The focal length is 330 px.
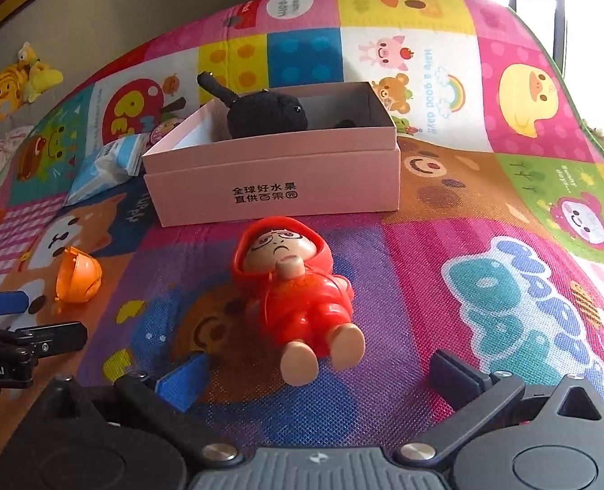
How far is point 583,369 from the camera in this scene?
12.1cm

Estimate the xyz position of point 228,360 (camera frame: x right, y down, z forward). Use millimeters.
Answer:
(-38, 59, 163)

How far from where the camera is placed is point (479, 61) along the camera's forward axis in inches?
15.05

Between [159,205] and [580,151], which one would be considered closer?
[159,205]

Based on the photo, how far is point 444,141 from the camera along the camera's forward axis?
1.351ft

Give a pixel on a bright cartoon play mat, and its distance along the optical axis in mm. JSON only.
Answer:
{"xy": [517, 159], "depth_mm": 380}

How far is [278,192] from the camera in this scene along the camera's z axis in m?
0.25

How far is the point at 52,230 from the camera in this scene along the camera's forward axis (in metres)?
0.33

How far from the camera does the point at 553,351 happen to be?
0.13m

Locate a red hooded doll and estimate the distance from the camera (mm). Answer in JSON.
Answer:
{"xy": [296, 285], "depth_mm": 120}

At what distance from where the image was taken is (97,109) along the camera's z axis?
0.43 metres

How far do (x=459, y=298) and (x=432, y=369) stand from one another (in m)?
0.06

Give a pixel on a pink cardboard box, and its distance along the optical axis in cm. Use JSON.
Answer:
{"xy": [269, 186], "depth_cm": 24.6}

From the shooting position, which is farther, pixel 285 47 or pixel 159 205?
pixel 285 47

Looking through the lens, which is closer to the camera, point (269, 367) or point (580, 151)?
point (269, 367)

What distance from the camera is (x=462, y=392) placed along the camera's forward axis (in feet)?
0.31

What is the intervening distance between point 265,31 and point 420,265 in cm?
39.7

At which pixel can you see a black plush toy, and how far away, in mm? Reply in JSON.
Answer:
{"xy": [265, 114], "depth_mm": 339}

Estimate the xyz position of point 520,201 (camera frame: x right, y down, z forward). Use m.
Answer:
(0.246, -0.054, 0.322)

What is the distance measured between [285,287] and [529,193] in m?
0.37

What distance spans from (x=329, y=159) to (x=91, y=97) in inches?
18.02
